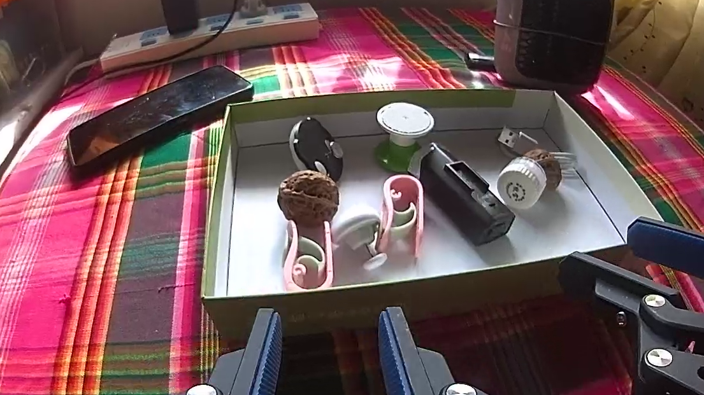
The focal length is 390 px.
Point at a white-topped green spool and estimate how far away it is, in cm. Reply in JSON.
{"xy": [403, 134], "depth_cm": 21.8}
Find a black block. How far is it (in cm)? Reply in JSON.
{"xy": [466, 194], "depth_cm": 20.0}
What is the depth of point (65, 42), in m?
0.473
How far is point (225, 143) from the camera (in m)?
0.222
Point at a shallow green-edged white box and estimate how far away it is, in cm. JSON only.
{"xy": [609, 194], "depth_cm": 20.9}
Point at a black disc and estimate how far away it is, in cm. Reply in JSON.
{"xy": [316, 147], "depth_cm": 22.4}
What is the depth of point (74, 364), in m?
0.157
